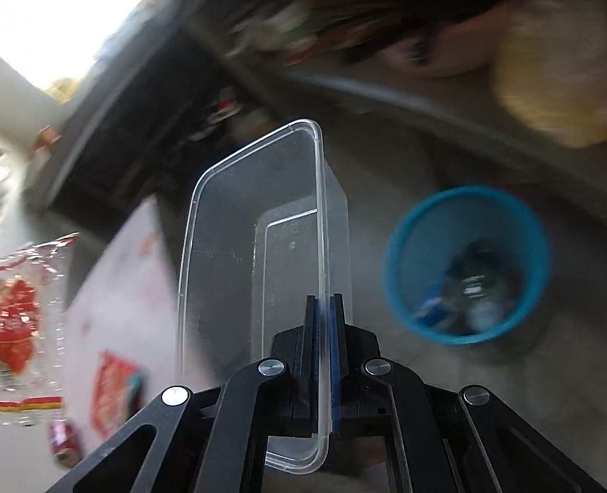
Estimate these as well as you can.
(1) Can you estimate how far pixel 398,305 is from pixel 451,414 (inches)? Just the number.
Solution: 16.2
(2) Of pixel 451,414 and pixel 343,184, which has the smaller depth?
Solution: pixel 451,414
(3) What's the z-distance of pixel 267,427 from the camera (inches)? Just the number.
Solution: 2.6
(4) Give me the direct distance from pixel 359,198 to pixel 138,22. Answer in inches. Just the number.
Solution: 56.8
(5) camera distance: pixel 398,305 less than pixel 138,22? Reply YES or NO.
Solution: YES
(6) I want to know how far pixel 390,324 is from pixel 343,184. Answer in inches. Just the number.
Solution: 18.7
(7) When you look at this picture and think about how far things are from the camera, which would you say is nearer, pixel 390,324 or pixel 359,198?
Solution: pixel 390,324
